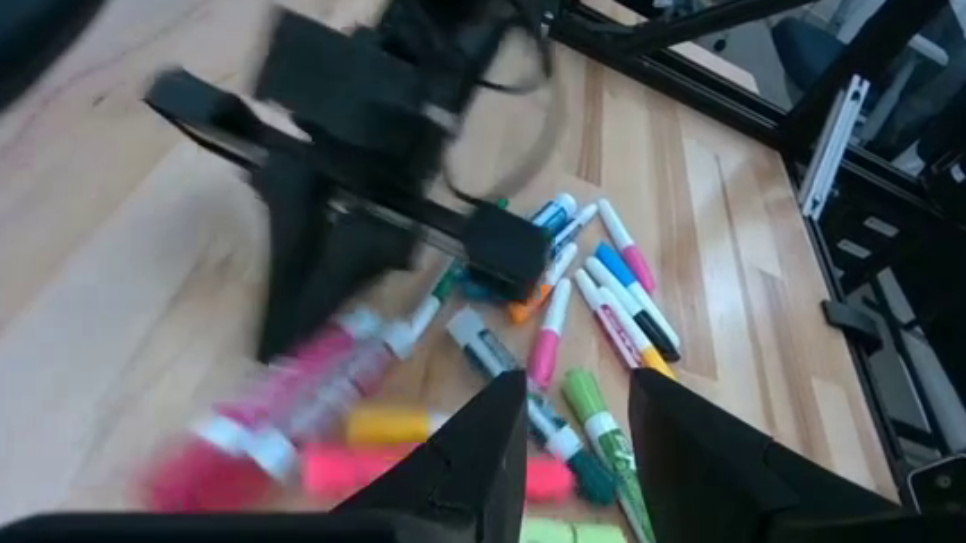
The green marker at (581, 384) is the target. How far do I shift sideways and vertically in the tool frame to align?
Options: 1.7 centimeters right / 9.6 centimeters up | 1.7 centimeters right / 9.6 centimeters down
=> 1.7 centimeters right / 9.6 centimeters down
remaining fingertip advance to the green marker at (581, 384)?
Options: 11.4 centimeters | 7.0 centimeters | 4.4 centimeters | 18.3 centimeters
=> 18.3 centimeters
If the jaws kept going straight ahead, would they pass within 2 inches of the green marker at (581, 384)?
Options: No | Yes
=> No
